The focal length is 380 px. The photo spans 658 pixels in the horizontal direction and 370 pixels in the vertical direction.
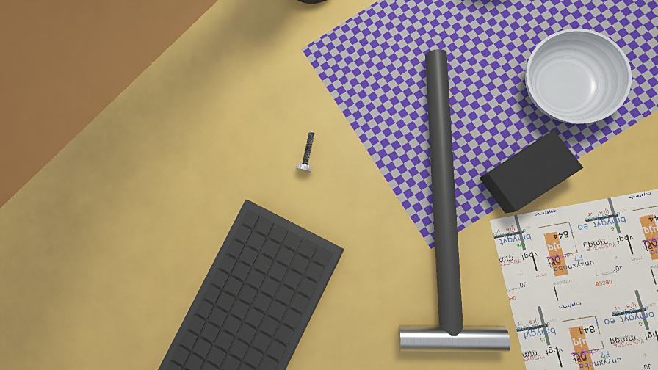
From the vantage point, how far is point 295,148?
466 millimetres

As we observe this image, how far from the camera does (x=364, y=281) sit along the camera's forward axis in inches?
17.22

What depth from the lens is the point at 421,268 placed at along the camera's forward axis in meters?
0.433

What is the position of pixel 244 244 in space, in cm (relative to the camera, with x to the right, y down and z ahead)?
(-9.7, 6.8, 44.3)

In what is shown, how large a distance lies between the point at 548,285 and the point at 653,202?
0.479 feet

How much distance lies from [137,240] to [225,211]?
0.381ft

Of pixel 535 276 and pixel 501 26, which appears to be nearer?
pixel 535 276

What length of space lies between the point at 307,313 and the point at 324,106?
24.4cm

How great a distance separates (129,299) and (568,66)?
0.587m

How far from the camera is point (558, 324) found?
0.411 m

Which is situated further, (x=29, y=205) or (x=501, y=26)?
(x=29, y=205)

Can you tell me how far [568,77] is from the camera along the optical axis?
440 millimetres

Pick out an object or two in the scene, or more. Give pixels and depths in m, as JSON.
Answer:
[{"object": "bolt", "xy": [307, 154], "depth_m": 0.450}, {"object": "hammer", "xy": [446, 237], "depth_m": 0.409}, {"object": "box", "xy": [531, 172], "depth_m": 0.401}, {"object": "bowl", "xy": [578, 76], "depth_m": 0.438}]

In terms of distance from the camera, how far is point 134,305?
1.512 feet

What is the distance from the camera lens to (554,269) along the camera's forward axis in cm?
41.8

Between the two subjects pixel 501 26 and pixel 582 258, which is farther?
pixel 501 26

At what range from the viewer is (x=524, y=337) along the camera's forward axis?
0.413 metres

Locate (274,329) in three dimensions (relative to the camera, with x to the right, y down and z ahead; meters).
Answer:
(-0.061, 0.161, 0.424)
